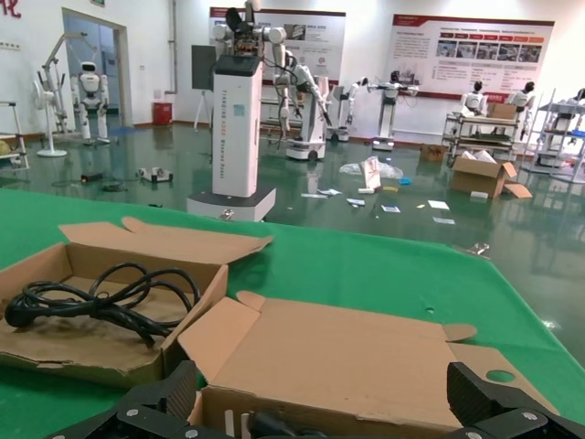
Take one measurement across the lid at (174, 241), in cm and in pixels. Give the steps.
True size ≈ 30.5 cm
Edge pixels: (62, 226), (252, 252)
Size in pixels = √((252 - 62)² + (252 - 226)²) = 192 px
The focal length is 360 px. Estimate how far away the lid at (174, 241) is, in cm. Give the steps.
Depth = focal length × true size / size in pixels = 360 × 30.5 / 192 = 57.2 cm
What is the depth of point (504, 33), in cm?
590.6
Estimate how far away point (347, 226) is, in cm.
301.4
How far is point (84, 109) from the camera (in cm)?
521.0
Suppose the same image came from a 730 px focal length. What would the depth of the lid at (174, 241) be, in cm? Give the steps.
Depth = focal length × true size / size in pixels = 730 × 30.5 / 192 = 116.0 cm
